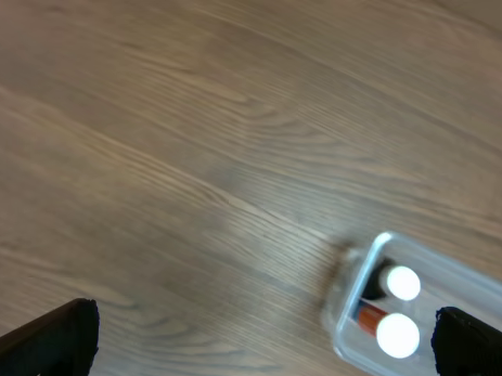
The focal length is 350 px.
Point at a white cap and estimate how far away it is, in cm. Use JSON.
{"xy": [397, 328], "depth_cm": 29.3}
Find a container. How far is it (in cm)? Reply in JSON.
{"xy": [454, 286], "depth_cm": 44.7}
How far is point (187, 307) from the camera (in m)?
0.409
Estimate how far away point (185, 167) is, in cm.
43.1
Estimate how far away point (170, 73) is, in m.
0.445
